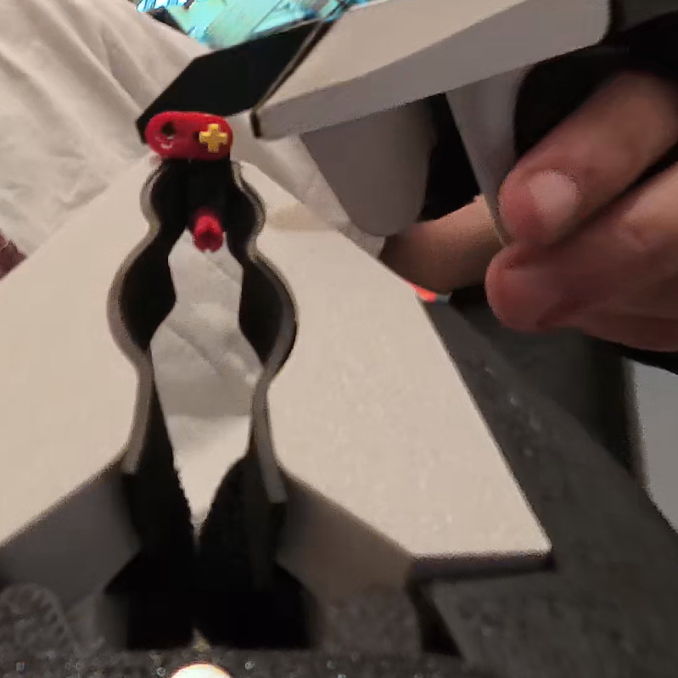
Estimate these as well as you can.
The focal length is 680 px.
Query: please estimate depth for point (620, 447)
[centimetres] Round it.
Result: 26 cm
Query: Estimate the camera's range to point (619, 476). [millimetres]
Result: 81 mm
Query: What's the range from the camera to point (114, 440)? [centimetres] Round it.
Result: 7 cm
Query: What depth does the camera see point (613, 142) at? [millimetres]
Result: 144 mm
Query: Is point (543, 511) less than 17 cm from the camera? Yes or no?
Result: yes
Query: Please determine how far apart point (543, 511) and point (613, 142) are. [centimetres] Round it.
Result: 10 cm
